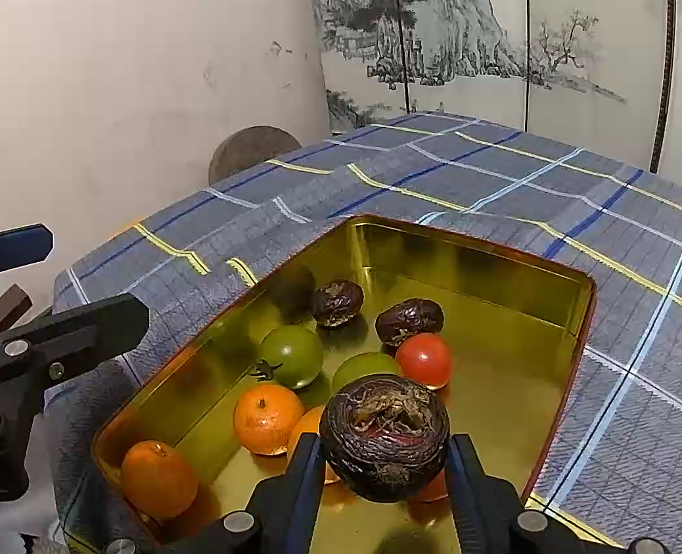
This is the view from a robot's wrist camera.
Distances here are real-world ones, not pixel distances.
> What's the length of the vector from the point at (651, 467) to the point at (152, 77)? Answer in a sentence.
They're about 174.6 cm apart.
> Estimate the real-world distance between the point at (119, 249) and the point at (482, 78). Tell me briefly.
Best guess: 116.8 cm.
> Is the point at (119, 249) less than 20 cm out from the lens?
No
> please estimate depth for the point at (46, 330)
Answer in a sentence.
Its depth is about 8.8 cm.
